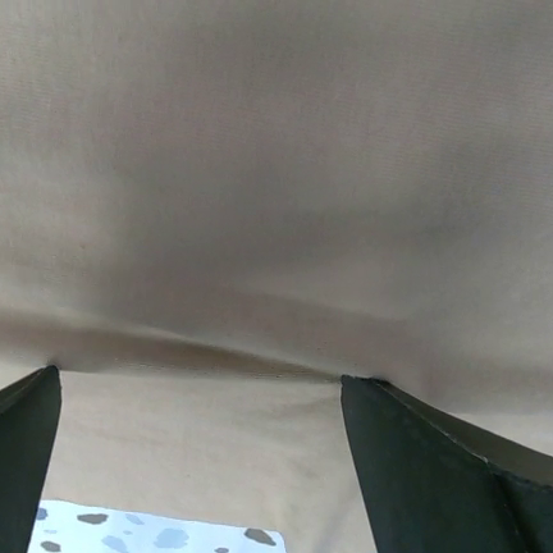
Operator: How much more must the gripper move forward for its fingers to be level with the tan cloth at pixel (x=259, y=197), in cm?
Robot: 1.1
Operator: Q: lateral offset of the tan cloth at pixel (x=259, y=197) from the end effector's fingertips. In cm, please.
Robot: right: 1.4
